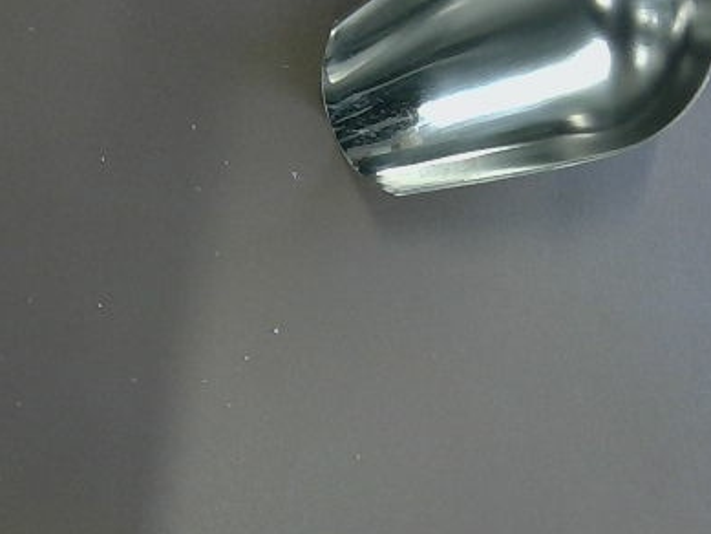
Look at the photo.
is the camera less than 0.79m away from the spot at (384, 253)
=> yep
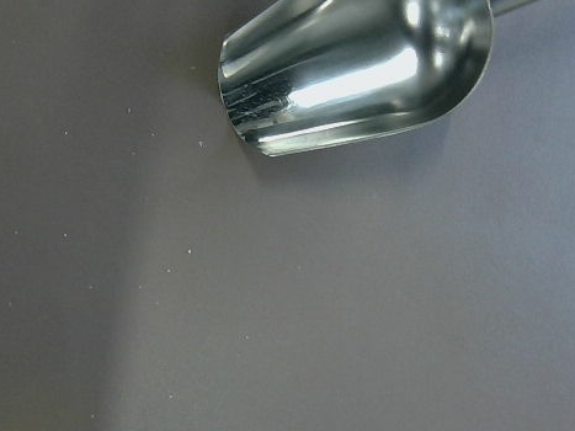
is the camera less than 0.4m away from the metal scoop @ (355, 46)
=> yep
